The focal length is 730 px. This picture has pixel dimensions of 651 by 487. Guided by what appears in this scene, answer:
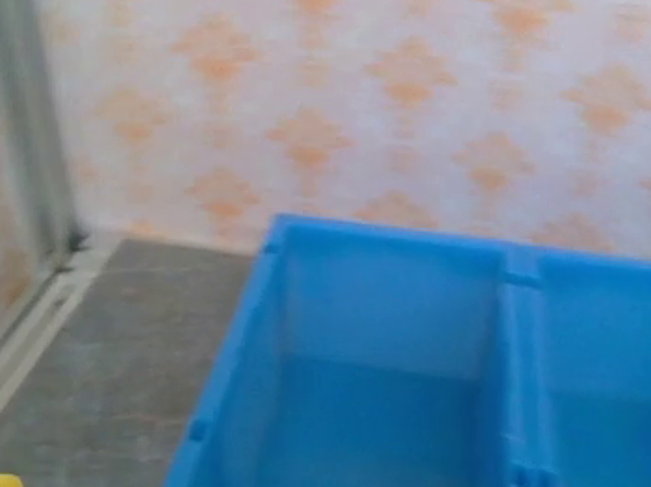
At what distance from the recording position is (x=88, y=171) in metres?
0.626

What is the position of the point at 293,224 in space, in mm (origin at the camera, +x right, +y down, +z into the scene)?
(-19, -11, 450)

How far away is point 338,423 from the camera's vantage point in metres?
0.462

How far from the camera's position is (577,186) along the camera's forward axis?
0.543m

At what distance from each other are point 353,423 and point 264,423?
0.197ft

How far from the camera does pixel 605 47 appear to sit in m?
0.482

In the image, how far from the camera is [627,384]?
18.57 inches

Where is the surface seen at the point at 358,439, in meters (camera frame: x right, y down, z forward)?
(0.021, 0.122, 0.453)

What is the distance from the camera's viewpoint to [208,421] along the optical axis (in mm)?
327

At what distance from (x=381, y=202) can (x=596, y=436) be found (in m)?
0.241

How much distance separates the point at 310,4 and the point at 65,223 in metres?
0.291

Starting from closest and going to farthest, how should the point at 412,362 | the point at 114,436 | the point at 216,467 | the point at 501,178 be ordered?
the point at 216,467 < the point at 114,436 < the point at 412,362 < the point at 501,178

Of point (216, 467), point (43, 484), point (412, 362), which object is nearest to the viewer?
point (216, 467)

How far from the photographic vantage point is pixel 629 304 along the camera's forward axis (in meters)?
0.435

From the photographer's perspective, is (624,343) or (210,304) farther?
(210,304)

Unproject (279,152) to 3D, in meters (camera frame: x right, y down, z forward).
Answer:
(-0.036, -0.072, 0.580)

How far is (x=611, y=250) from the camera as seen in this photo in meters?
0.569

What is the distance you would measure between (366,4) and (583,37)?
0.491 feet

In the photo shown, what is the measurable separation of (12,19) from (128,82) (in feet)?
0.292

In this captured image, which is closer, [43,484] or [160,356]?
[43,484]

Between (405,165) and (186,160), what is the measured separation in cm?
17.8

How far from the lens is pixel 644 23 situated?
468mm

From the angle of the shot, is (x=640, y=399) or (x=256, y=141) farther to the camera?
(x=256, y=141)
